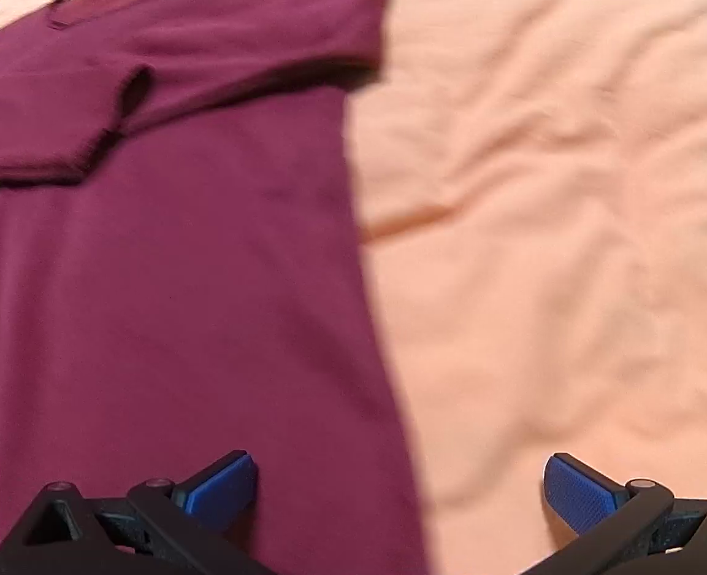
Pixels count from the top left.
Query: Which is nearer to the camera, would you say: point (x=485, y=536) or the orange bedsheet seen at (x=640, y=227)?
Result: point (x=485, y=536)
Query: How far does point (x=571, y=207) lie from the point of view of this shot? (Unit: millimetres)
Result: 209 millimetres
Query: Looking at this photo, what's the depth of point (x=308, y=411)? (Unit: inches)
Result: 6.2 inches
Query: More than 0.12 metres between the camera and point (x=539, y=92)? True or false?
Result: true
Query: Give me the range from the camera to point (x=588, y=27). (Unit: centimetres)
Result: 26.8 centimetres
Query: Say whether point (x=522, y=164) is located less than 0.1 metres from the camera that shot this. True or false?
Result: false
